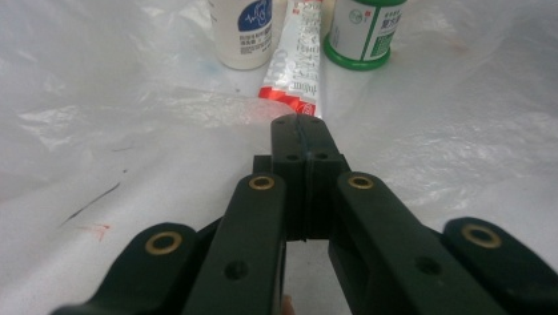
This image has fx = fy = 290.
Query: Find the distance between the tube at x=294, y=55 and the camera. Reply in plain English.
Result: The camera is separated from the tube at x=294, y=55 by 14.9 cm.
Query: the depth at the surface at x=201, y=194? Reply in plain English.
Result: The distance from the camera to the surface at x=201, y=194 comes out to 11.7 cm.
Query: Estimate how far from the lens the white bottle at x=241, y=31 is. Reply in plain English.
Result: Along the camera's viewing axis, the white bottle at x=241, y=31 is 13.9 cm out.
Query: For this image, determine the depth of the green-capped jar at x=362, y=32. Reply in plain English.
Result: The estimated depth of the green-capped jar at x=362, y=32 from the camera is 14.5 cm.
